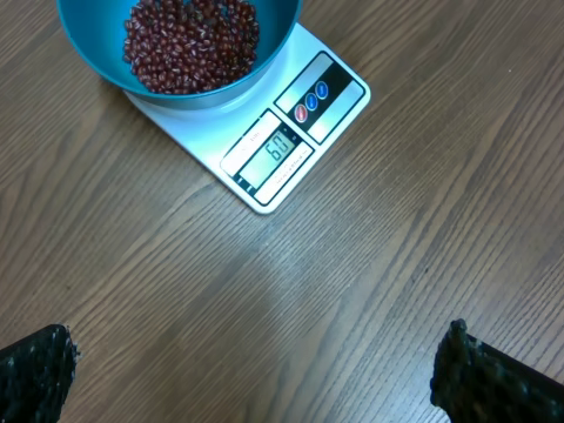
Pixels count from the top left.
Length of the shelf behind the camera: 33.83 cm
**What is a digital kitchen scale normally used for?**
Weighing food or ingredients.

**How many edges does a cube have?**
A cube has 12 edges.

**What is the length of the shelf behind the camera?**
33.83 cm

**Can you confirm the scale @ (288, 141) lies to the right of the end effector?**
Yes.

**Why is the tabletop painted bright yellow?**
It isn't; it's brown wood grain.

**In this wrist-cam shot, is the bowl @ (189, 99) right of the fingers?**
No.

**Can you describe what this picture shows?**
A blue-green bowl of small dark red beans sits on a white digital scale on a brown wood-grain surface, with two dark gripper fingers at the lower corners.

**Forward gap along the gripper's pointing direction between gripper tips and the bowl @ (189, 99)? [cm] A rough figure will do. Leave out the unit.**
19

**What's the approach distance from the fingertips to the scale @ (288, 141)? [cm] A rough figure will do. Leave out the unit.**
25

